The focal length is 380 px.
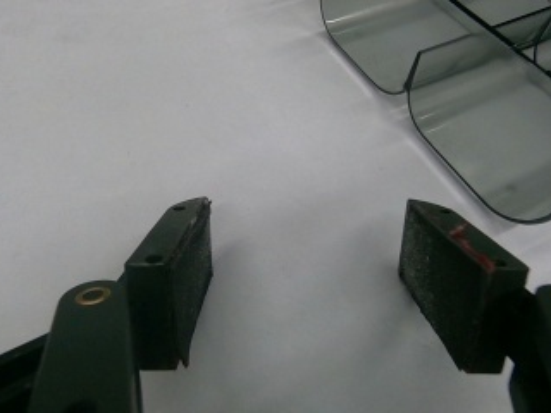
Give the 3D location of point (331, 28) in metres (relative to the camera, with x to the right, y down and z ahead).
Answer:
(0.025, -0.079, 0.164)

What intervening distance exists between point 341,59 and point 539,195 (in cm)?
8.9

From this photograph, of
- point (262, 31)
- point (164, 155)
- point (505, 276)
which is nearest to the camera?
point (505, 276)

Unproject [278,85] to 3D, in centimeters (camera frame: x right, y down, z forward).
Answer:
(0.1, -4.8, 14.9)

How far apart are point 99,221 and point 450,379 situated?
110 mm

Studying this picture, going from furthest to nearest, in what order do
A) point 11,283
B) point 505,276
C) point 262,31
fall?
point 262,31 > point 11,283 > point 505,276

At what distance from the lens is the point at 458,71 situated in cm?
13.9

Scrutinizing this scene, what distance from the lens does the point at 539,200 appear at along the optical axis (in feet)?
0.399

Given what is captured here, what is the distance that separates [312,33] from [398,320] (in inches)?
4.98

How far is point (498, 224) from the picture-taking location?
0.118 metres

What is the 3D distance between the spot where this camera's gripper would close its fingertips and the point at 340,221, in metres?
0.013

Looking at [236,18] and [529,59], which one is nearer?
[529,59]

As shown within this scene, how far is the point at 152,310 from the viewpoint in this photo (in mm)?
65

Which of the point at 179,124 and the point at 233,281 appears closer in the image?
the point at 233,281

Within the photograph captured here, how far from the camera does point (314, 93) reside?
147mm

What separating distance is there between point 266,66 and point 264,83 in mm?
10

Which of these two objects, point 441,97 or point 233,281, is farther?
point 441,97

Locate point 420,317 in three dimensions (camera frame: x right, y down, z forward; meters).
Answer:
(0.040, 0.031, 0.103)

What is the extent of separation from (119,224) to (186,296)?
5.4cm

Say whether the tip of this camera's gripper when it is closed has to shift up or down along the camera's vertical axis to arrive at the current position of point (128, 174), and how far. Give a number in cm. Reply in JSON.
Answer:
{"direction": "up", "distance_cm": 1.8}

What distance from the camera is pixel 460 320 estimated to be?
7.1cm

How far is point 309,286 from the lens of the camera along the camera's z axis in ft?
0.352

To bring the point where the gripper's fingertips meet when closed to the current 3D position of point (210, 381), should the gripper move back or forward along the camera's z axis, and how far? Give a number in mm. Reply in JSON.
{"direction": "back", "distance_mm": 19}

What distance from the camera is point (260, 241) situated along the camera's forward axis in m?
0.114

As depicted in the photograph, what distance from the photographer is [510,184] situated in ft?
0.407

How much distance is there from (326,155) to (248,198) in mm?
32

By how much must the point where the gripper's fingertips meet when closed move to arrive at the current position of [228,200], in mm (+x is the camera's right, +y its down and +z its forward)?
(-23, -9, 8)
